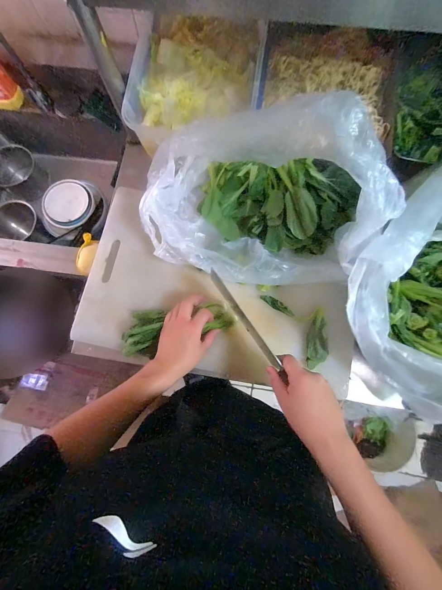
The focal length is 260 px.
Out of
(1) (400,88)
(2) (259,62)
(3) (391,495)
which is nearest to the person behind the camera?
(2) (259,62)

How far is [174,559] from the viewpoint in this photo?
0.43m

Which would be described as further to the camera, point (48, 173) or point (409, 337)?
point (48, 173)

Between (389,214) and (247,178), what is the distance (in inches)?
11.50

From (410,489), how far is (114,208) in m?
1.75

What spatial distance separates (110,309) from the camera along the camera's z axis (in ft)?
1.74

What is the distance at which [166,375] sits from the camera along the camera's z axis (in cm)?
43.9

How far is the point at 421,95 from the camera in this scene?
547 millimetres

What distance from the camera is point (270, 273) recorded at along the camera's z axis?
462 millimetres

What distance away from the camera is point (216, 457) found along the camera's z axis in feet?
1.59

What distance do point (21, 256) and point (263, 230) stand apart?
634mm

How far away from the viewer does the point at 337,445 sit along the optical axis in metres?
0.34

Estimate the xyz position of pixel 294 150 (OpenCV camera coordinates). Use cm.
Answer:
(8.7, -17.1, 31.2)

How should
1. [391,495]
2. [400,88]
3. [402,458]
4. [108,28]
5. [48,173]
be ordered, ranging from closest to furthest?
[400,88] < [108,28] < [48,173] < [402,458] < [391,495]

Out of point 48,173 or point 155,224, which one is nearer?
point 155,224

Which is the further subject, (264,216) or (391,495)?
(391,495)

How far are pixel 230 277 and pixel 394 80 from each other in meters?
0.55

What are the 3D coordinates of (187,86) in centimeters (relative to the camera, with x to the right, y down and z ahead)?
(-7.0, -43.3, 54.6)

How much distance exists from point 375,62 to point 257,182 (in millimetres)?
379

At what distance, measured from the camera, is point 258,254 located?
461mm

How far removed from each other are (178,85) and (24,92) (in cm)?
53.7

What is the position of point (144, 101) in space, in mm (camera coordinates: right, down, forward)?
(-156, -395, 536)

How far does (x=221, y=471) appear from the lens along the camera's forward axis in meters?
0.48
